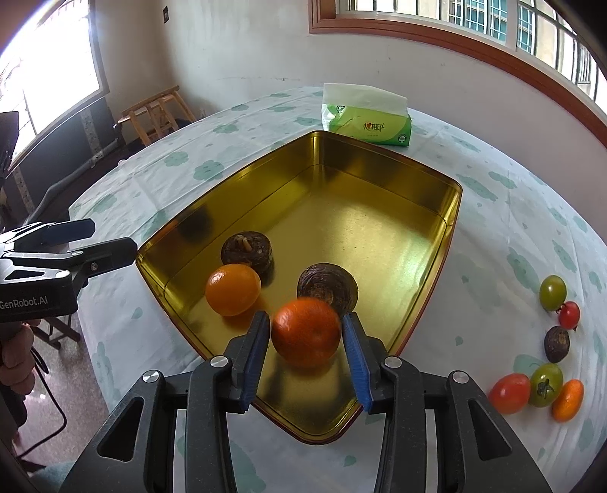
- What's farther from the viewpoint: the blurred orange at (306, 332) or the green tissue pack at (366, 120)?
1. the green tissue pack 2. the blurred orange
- 1
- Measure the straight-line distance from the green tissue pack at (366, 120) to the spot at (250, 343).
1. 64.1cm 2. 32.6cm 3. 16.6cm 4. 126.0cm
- 2
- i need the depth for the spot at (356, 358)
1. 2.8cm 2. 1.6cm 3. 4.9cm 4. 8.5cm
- 4
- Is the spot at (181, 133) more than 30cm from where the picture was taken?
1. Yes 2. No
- 1
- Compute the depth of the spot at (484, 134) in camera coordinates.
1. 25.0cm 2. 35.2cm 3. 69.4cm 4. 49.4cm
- 4
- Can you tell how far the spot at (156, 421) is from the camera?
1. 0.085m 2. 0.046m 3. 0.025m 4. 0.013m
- 2
